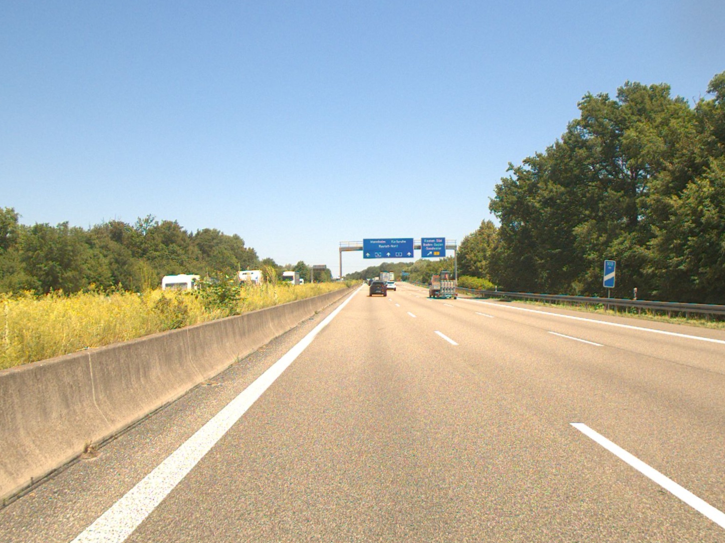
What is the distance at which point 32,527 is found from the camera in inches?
202

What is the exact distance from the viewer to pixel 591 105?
232 feet

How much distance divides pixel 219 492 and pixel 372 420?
3500mm

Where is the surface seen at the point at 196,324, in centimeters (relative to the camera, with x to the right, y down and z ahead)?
(-271, 83, 1331)

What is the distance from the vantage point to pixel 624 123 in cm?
6667

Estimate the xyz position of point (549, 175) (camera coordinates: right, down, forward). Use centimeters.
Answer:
(1722, -838, 7389)

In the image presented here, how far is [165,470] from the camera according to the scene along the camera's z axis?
6.72 m

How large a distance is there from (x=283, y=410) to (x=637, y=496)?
5.02m

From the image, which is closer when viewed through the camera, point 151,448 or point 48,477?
point 48,477

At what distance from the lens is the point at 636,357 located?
17219 mm

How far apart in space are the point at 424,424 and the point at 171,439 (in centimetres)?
272

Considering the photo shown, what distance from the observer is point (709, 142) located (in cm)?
5316

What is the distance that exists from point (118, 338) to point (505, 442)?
4.62m

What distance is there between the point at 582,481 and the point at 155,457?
12.0ft

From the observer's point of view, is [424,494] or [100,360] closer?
[424,494]

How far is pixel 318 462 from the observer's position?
7.00 meters

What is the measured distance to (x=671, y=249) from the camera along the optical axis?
4699cm

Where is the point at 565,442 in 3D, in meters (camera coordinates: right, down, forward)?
(1.99, 1.60, 7.85)

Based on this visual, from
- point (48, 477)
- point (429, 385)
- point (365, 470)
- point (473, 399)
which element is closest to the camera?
point (48, 477)

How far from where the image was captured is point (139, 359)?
958 cm

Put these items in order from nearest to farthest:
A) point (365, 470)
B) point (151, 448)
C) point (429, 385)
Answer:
point (365, 470) → point (151, 448) → point (429, 385)

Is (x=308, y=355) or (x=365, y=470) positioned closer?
(x=365, y=470)

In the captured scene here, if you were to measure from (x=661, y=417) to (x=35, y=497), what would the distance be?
6.75 metres
